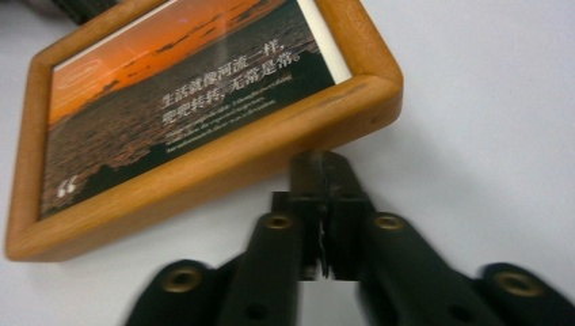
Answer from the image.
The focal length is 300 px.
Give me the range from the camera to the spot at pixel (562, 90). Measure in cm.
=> 15.4
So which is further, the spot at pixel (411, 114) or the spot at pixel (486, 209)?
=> spot at pixel (411, 114)
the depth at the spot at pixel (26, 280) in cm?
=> 13.4
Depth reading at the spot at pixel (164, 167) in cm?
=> 11.2
